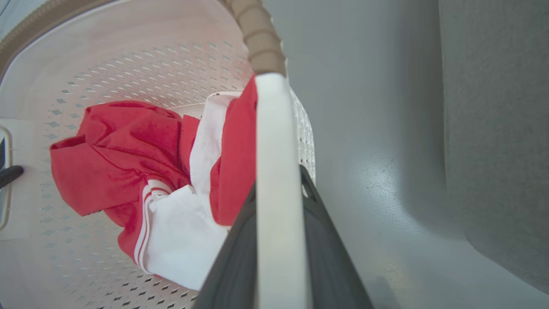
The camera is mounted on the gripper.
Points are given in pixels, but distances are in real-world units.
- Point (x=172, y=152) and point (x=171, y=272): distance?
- 4.1in
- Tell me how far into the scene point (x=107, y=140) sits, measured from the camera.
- 7.0in
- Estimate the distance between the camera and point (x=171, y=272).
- 6.9in
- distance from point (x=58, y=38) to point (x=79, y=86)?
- 1.9in
